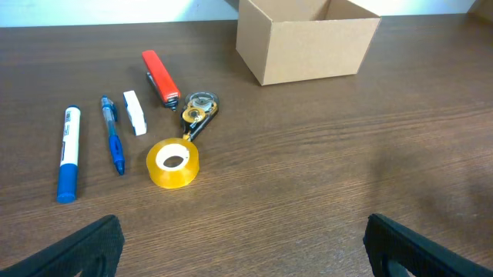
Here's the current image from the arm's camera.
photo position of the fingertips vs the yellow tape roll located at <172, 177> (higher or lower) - lower
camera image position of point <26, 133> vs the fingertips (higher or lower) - higher
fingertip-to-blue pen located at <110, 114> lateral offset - 17.1cm left
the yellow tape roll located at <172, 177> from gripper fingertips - 17.2cm
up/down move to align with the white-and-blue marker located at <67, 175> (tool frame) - 6.6cm down
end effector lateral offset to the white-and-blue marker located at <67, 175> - 17.5cm left
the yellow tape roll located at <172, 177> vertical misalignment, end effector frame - 7.2cm down
